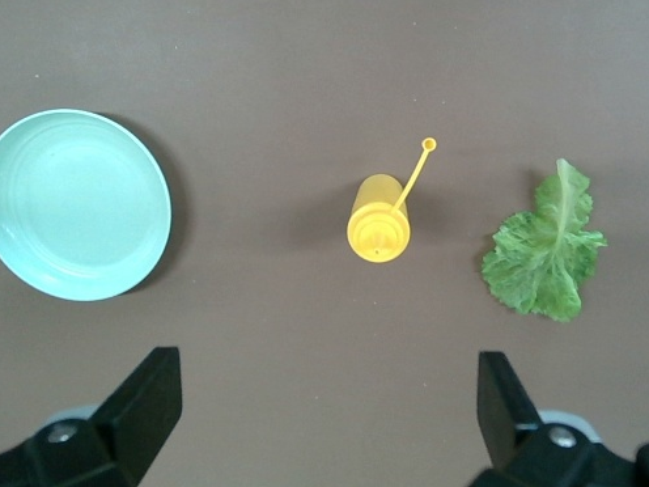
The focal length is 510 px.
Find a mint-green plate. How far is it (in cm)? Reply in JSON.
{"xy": [73, 204], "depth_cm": 52.8}
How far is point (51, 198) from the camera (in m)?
0.53
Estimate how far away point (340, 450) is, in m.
0.57
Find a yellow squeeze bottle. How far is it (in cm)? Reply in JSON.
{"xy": [380, 232], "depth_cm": 37.2}
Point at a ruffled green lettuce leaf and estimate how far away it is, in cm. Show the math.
Location: (547, 255)
Edge pixels: (518, 311), (583, 174)
Size in the image = sqrt((583 - 518)^2 + (311 - 174)^2) = 152 px
True size: about 15.7 cm
Distance = focal length * true size / size in the image = 510 * 15.7 / 152 = 52.7 cm
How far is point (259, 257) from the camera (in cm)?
53.7
